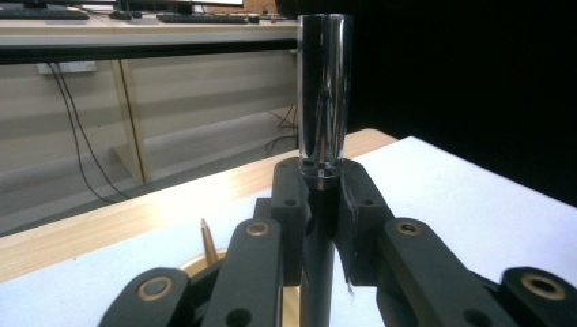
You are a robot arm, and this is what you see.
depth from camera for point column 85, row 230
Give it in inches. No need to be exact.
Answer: I'd estimate 14 in.
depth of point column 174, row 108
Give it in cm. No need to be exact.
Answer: Close to 143 cm.
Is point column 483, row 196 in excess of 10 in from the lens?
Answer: Yes.
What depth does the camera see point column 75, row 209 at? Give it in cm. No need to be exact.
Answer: It's about 133 cm away.
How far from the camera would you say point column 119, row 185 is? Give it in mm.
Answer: Looks like 1440 mm.
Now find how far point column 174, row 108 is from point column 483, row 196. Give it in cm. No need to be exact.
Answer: Estimated: 134 cm.
